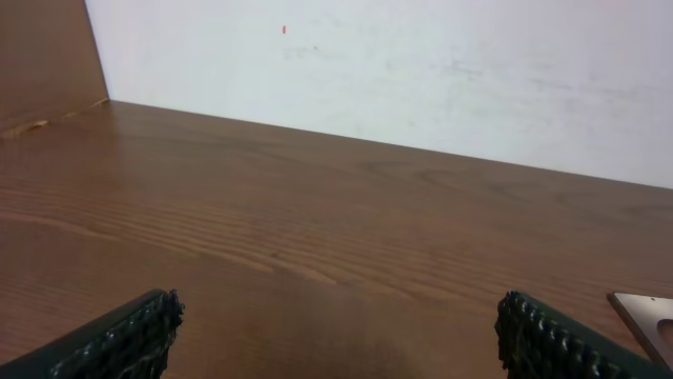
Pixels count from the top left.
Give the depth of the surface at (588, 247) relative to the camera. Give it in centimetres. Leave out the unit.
41.2
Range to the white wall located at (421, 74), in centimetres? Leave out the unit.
54.6
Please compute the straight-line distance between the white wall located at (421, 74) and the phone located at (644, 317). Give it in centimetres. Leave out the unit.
41.1
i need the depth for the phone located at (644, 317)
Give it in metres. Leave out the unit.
0.317
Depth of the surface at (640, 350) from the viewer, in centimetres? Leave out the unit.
29.4
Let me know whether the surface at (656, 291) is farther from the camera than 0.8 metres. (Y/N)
N
